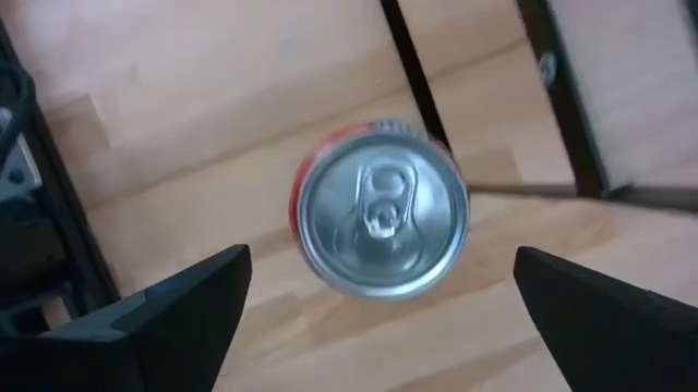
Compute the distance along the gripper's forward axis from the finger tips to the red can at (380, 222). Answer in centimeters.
0.5 cm.
